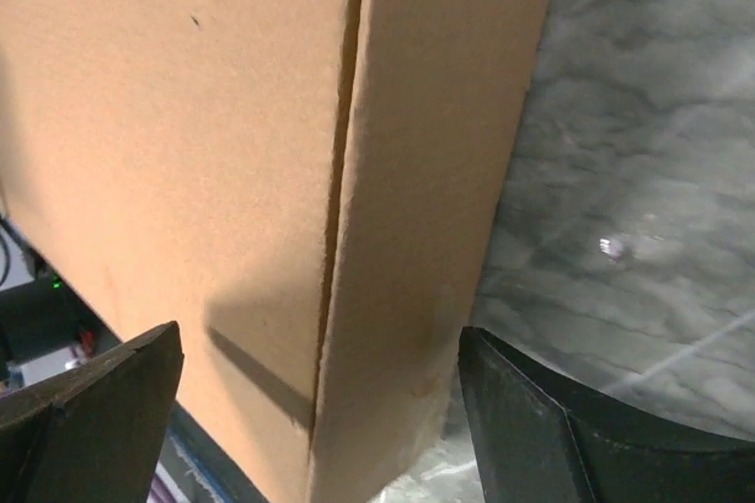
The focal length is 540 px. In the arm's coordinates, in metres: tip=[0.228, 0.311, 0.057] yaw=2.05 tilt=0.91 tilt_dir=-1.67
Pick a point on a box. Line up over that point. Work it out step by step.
Box: at (246, 130)
Where the gripper would land: (321, 337)
Gap right in the image ≈ 0.000 m
Gap up in the image ≈ 0.059 m
Image right, in the arm's axes = (cos(yaw), sin(yaw)) = (cos(2.05), sin(2.05)) = (-0.461, 0.887)
Image up, in the arm's axes = (-sin(yaw), cos(yaw)) = (-0.887, -0.461)
Move = gap right × image right + gap up × image up = 0.000 × (-0.461, 0.887) + 0.059 × (-0.887, -0.461) = (-0.052, -0.027) m
New position = tip + move = (0.228, 0.311) + (-0.052, -0.027) = (0.176, 0.284) m
Length of the move = √((-0.052)² + (-0.027)²) = 0.059 m
Lined up already (within 0.02 m)? 0.059 ≥ 0.02, so no
